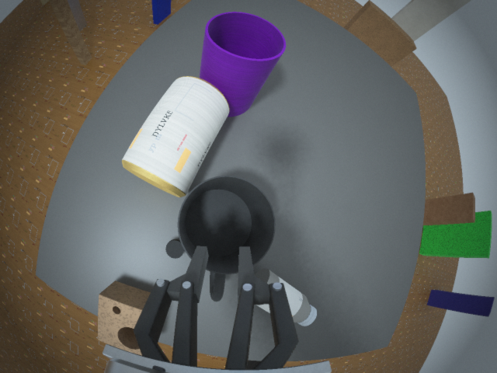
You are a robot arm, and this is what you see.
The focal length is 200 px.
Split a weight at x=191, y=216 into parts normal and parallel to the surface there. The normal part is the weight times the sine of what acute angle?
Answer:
90°
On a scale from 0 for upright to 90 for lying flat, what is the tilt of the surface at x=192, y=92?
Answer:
89°
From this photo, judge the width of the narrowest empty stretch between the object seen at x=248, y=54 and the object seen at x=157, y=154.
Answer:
0.007 m
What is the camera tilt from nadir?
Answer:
18°
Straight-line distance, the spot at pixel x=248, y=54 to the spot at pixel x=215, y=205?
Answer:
0.196 m
